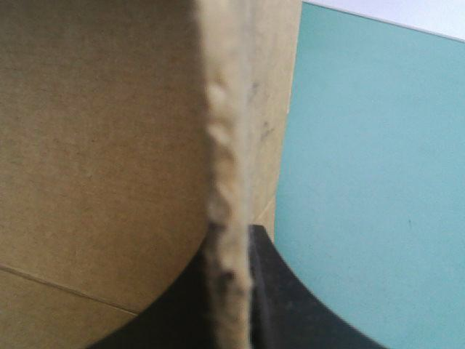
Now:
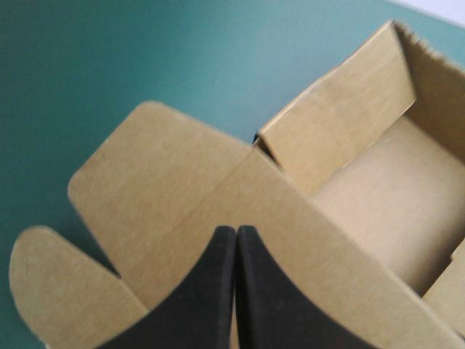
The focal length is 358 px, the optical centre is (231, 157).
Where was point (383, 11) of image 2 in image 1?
out of view
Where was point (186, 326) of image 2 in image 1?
on the gripper
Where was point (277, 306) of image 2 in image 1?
on the gripper
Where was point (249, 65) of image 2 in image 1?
[375, 158]
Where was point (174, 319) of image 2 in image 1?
on the gripper
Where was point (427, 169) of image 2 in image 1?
out of view
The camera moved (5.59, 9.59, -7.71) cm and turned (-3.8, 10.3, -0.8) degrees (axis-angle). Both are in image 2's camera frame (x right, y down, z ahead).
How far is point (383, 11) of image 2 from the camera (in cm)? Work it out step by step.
Same point in image 1: out of view, so can't triangulate
Depth ≈ 50.0 cm
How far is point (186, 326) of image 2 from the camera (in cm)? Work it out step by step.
Same point in image 1: it moves with the camera, so can't triangulate
Depth ≈ 6.5 cm
